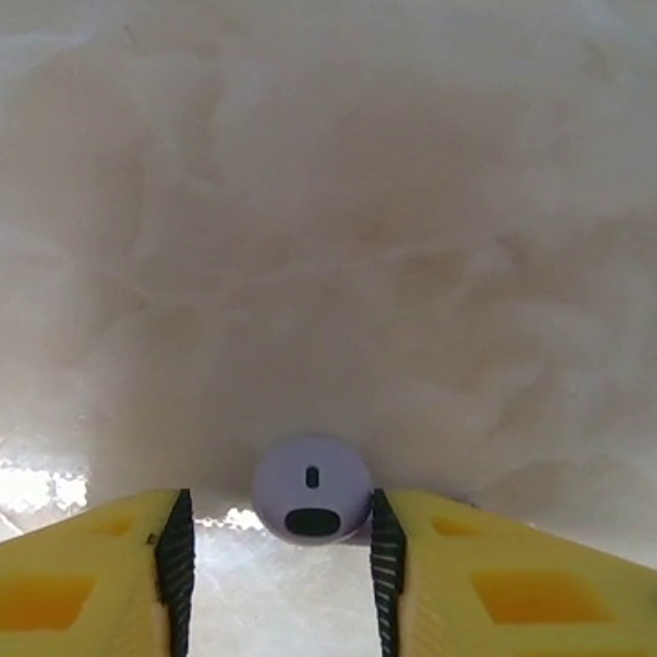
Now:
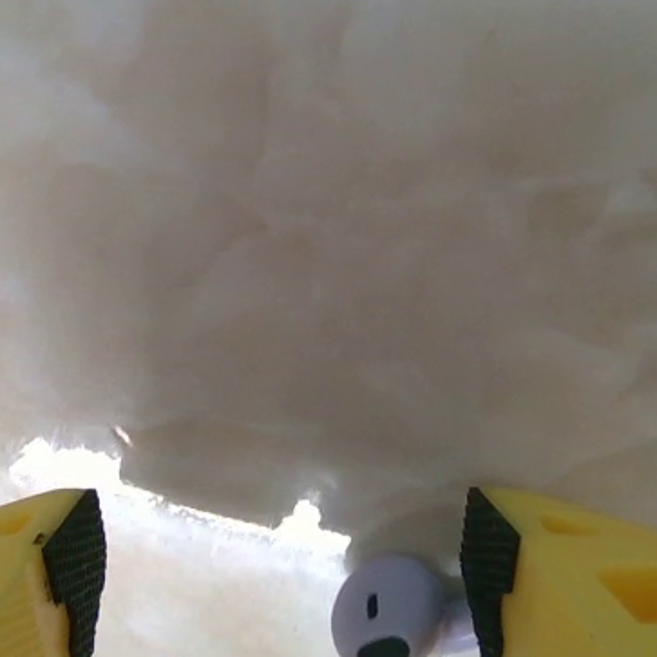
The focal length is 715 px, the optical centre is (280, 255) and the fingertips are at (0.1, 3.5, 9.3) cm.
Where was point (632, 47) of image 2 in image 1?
[479, 124]
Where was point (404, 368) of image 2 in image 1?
[289, 425]
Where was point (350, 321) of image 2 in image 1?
[235, 387]
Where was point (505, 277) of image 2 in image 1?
[378, 338]
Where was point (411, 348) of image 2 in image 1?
[294, 407]
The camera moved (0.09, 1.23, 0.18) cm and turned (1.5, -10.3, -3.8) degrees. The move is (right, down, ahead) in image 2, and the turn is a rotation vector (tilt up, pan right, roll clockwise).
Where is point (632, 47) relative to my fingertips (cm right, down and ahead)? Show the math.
Same point in image 1: (479, 124)
Lens distortion: small
Without the rotation = (479, 124) rotated by (-1.5, 10.3, 3.8) degrees = (634, 153)
Shift in y = 153 - 47 = 106 px
Pixels from centre = 153 - 255 = -102 px
Depth = (focal length · move down - pixels from centre · move ahead) / shift = (715 · 1.23 - (-102) · 0.18) / 106 = (879.45 - (-18.36)) / 106 = 897.81 / 106 = 8.5 cm
Right of the camera = (x - centre x) · depth / focal length = (632 - 280) · 8.5 / 715 = 4.2 cm
Down from the camera = (y - centre y) · depth / focal length = (47 - 255) · 8.5 / 715 = -2.5 cm
From the fingertips = (right, down, depth) - fingertips = (4.2, -2.5, 8.5) - (0.1, 3.5, 9.3) = (4.1, -6.0, -0.8) cm
Would the fingertips close on that exact spot? no
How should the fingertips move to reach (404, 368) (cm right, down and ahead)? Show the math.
Same point in image 1: (289, 425)
Lens distortion: small
Without the rotation = (289, 425) rotated by (-1.5, 10.3, 3.8) degrees = (407, 453)
Shift in y = 453 - 368 = 85 px
Pixels from centre = 453 - 255 = 198 px
Depth = (focal length · move down - pixels from centre · move ahead) / shift = (715 · 1.23 - 198 · 0.18) / 85 = (879.45 - 35.64) / 85 = 843.81 / 85 = 9.9 cm
Right of the camera = (x - centre x) · depth / focal length = (404 - 280) · 9.9 / 715 = 1.7 cm
Down from the camera = (y - centre y) · depth / focal length = (368 - 255) · 9.9 / 715 = 1.6 cm
From the fingertips = (right, down, depth) - fingertips = (1.7, 1.6, 9.9) - (0.1, 3.5, 9.3) = (1.6, -1.9, 0.6) cm
Would the fingertips close on that exact spot? maybe
